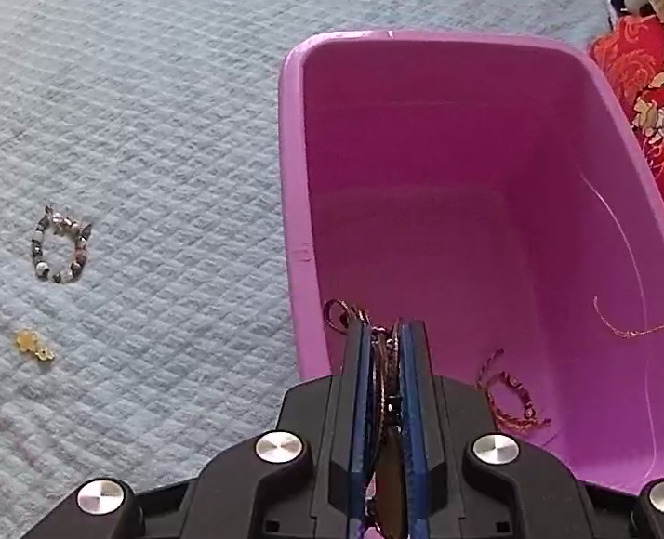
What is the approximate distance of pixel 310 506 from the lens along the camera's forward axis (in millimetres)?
76

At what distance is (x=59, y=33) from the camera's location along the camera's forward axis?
0.582m

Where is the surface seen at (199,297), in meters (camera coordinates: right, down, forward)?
(-0.115, 0.026, 0.487)

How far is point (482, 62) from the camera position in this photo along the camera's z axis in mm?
408

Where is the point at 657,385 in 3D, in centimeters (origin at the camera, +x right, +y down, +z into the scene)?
(22.4, 8.8, 35.0)

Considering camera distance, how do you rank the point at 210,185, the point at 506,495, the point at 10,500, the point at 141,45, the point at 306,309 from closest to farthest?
the point at 506,495 → the point at 306,309 → the point at 10,500 → the point at 210,185 → the point at 141,45

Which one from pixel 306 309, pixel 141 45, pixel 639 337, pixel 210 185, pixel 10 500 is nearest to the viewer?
pixel 306 309

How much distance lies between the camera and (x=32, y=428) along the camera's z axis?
0.427 meters

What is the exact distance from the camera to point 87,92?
0.557 m

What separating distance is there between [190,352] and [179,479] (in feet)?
0.352

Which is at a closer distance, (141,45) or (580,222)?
(580,222)

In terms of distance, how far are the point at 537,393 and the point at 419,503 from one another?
1.455 feet

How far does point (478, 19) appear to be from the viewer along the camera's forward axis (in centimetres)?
64.7

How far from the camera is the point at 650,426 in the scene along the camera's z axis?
0.353 metres

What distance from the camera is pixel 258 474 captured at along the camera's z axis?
0.255 ft

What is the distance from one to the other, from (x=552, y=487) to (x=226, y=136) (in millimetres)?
523

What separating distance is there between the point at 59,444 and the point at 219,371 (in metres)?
0.155

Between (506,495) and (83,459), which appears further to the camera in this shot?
(83,459)

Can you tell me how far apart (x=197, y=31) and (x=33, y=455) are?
47.5cm

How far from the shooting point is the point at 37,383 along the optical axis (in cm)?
44.0

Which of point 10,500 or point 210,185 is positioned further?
point 210,185

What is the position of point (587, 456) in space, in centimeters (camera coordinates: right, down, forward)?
(21.0, 16.5, 43.1)

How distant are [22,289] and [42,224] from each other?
66mm
